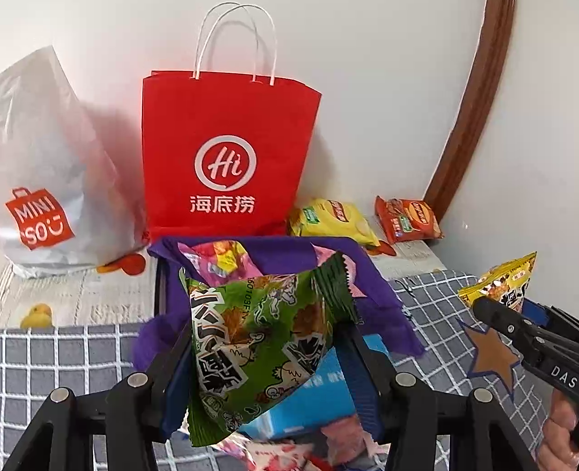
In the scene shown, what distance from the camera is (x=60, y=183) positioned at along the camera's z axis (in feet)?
0.80

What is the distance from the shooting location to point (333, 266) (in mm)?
103

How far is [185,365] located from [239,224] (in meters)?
0.36

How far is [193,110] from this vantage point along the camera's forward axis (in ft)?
0.99

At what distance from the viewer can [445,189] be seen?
0.67 m

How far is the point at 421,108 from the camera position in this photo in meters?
0.54

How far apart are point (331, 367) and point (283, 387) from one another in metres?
0.18

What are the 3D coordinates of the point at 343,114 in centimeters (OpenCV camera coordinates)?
(10.6, -23.2, 49.5)

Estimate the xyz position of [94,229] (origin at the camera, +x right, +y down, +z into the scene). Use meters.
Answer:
(-0.261, -0.012, 0.311)

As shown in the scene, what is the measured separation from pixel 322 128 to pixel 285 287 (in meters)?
0.46

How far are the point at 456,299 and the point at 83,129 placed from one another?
26.73 inches

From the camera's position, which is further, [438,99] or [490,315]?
[438,99]

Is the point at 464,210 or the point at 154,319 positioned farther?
the point at 464,210

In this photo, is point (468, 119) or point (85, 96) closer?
point (85, 96)

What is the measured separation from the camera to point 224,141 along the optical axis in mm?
343

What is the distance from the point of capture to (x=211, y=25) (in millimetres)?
318

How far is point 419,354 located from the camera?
1.166ft

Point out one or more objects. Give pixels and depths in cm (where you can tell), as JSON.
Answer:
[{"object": "green snack packet", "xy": [262, 347], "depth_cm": 9.3}, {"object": "purple bag", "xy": [275, 256], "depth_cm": 45.4}, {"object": "red paper bag", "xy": [226, 151], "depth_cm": 35.3}, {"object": "grey plastic bag", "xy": [34, 174]}]
